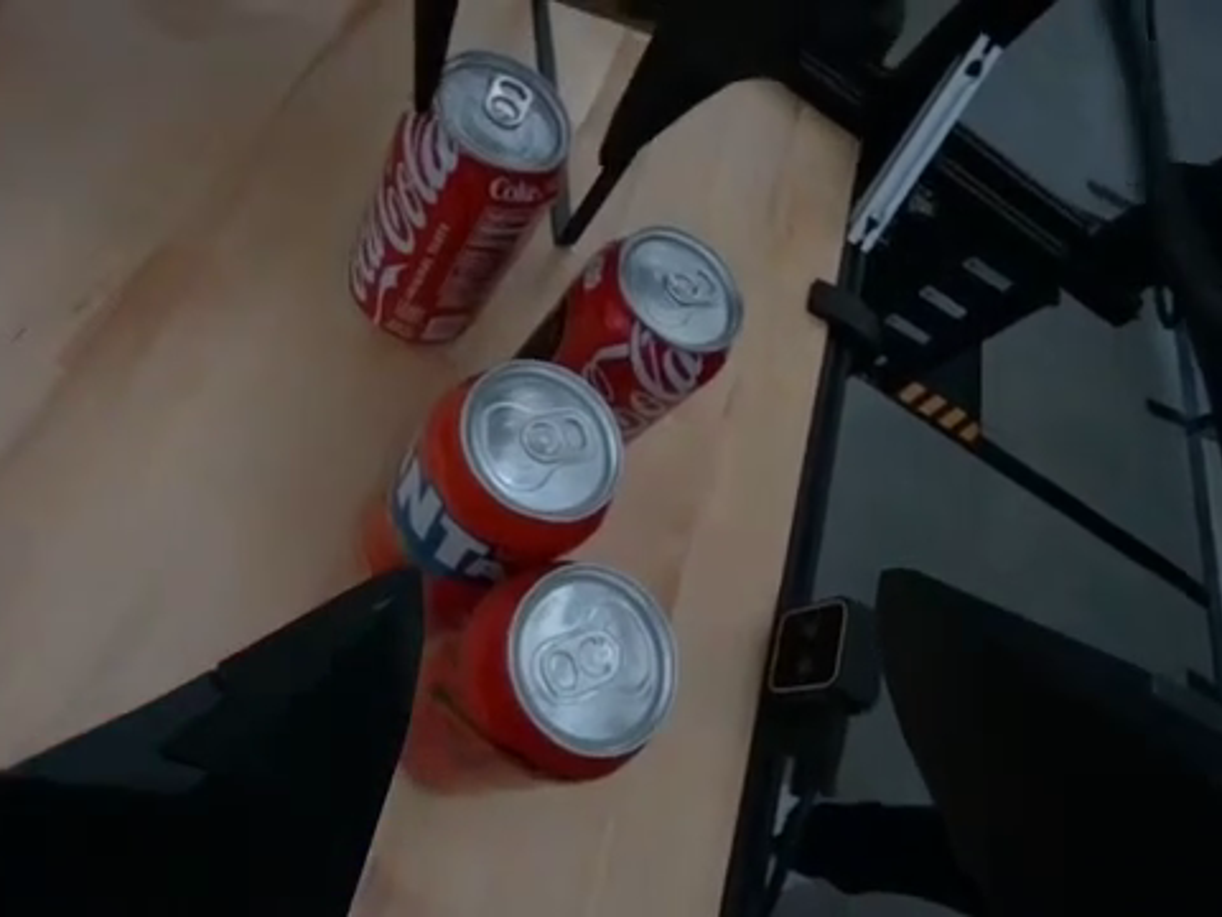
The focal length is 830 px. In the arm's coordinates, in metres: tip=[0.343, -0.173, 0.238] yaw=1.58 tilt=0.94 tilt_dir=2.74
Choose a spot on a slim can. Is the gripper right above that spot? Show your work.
Slim can: at (551, 683)
Where the gripper would land: (295, 792)
Offset right in the image ≈ 0.041 m
Offset up in the image ≈ 0.019 m
Image right, in the arm's axes = (cos(yaw), sin(yaw)) = (cos(1.58), sin(1.58)) = (-0.009, 1.000)
Image up, in the arm's axes = (-sin(yaw), cos(yaw)) = (-1.000, -0.009)
Move = offset right · image right + offset up · image up = 0.041 · (-0.009, 1.000) + 0.019 · (-1.000, -0.009) = (-0.019, 0.041) m
Goal = tip + move = (0.343, -0.173) + (-0.019, 0.041) = (0.324, -0.132) m
Length of the move = √((-0.019)² + 0.041²) = 0.045 m
Lined up (within 0.02 m)? 0.045 ≥ 0.02, so no
